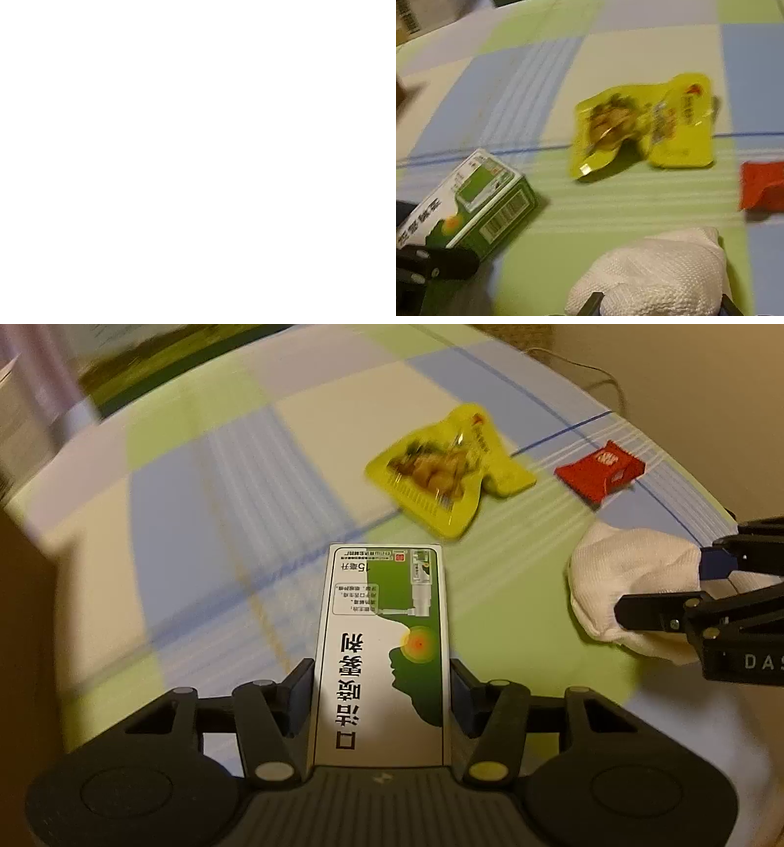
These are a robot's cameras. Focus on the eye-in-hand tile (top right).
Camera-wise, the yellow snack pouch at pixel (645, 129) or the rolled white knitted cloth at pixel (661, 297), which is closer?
rolled white knitted cloth

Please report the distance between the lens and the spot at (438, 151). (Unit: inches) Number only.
12.8

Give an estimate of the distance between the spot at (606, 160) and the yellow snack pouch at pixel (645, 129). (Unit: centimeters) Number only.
3.5

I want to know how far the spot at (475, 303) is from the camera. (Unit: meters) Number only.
0.208

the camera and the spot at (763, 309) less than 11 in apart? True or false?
True

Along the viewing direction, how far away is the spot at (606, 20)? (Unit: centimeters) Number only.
41.6

